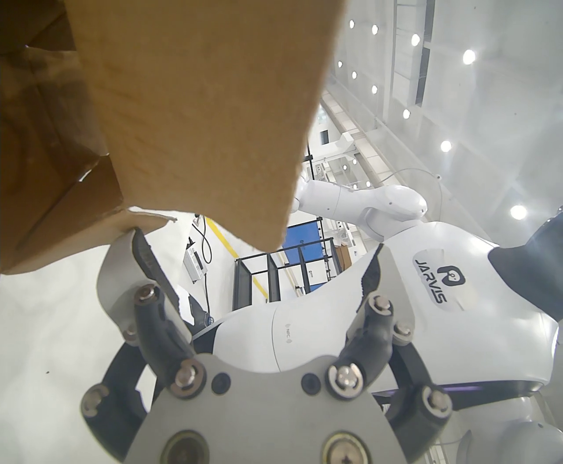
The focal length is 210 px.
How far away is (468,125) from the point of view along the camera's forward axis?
291.6 cm

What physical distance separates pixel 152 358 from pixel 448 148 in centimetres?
475.0

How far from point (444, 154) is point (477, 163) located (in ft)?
2.064

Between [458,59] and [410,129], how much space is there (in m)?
1.425

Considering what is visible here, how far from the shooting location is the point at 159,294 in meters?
0.080

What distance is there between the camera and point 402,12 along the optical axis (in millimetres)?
3207

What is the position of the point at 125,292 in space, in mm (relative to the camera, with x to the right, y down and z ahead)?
(-52, 21, 75)

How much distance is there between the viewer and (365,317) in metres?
0.082

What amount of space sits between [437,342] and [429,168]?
4.803 meters

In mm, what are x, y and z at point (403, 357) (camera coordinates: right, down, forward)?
(50, 45, 75)

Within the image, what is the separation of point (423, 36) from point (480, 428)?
499.9cm

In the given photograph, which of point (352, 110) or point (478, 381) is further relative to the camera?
point (352, 110)

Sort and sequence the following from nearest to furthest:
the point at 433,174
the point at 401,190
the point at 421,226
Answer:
the point at 421,226 < the point at 401,190 < the point at 433,174

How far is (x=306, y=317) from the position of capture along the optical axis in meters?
0.437

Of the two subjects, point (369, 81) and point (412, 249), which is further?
point (369, 81)

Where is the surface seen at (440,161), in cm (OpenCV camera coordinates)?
(305.9, -132.2, 359.1)

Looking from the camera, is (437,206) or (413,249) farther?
(437,206)

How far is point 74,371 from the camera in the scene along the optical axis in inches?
8.42

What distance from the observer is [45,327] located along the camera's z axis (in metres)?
0.199

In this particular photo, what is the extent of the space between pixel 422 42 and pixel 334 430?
5146 mm

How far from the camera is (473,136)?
2903 mm

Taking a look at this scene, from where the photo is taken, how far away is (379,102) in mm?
4651

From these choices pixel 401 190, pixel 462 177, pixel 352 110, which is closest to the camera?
pixel 401 190
